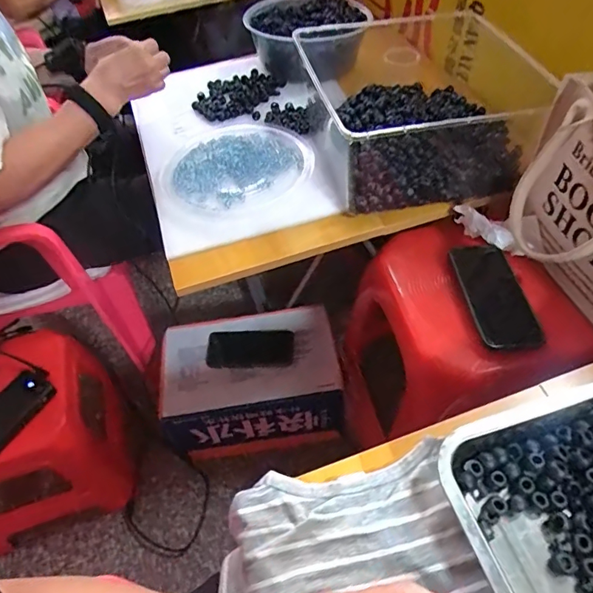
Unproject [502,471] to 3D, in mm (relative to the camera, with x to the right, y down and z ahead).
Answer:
(168, 143, 382)

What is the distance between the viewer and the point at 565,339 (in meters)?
0.609

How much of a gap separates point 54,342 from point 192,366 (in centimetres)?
25.6

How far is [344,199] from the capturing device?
2.123 ft

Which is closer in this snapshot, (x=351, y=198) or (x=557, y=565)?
(x=557, y=565)

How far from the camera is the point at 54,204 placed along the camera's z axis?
0.751m

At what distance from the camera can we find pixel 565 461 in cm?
37.6

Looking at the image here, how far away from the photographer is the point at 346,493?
0.395 m

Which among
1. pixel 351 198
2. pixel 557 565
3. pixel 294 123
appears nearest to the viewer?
pixel 557 565

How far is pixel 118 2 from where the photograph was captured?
106.6cm

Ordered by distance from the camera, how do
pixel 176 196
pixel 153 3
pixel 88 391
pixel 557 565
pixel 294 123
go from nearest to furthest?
1. pixel 557 565
2. pixel 176 196
3. pixel 294 123
4. pixel 88 391
5. pixel 153 3

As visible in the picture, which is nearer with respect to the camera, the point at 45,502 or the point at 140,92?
the point at 140,92

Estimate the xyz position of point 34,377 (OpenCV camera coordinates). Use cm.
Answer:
(-43.6, 13.5, 78.0)

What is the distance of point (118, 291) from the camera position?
88.5cm

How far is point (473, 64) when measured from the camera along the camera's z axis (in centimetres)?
81.4

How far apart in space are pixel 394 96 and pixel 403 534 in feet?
1.998

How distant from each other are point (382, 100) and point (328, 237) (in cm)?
24.5

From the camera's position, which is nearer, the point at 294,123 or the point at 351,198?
the point at 351,198

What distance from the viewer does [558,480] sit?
370 mm

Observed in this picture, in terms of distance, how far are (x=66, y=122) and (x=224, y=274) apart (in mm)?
314

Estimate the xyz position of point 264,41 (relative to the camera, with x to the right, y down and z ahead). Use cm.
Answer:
(-6.0, -47.6, 87.2)

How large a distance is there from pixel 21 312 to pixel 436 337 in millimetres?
701

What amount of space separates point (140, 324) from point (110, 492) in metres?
0.324
